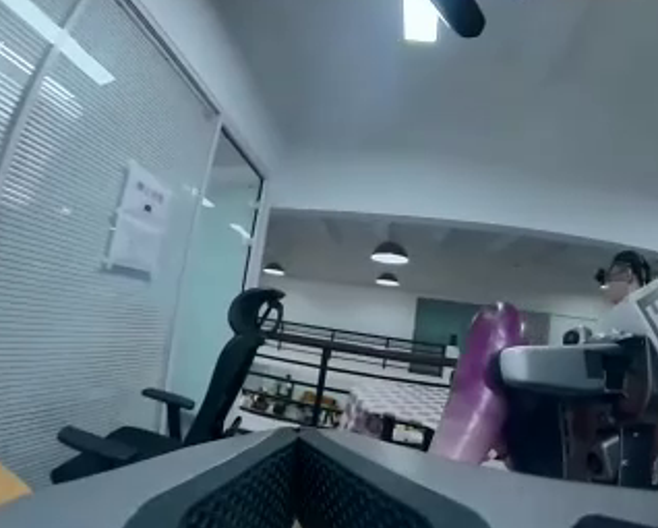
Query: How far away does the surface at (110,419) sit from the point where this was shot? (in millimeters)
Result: Roughly 1157 mm from the viewpoint.
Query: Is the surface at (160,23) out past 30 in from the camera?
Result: Yes
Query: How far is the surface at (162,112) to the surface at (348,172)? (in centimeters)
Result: Just about 175.1 cm.
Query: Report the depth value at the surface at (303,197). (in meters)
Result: I'd say 2.777 m.
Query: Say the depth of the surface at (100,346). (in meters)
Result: It's about 1.109 m away.
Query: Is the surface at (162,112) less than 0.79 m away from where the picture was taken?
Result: No
